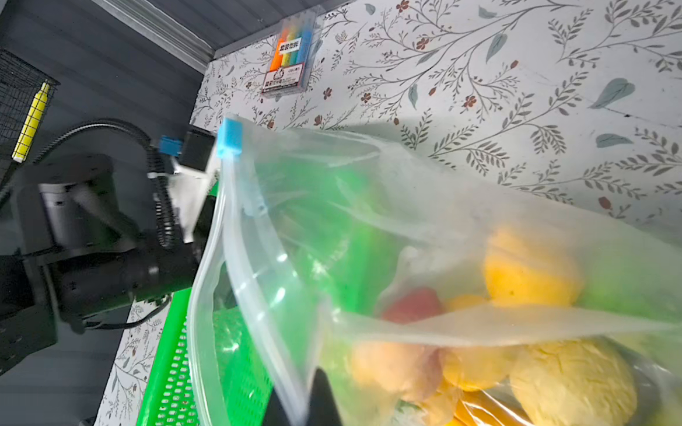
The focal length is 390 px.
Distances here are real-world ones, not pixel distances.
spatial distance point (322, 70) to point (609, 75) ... 356 mm
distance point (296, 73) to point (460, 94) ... 267 mm
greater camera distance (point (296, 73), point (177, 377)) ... Point (296, 73)
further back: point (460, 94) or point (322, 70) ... Point (322, 70)
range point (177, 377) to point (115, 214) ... 239 mm
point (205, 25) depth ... 778 mm
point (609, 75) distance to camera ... 338 mm
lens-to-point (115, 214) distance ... 295 mm
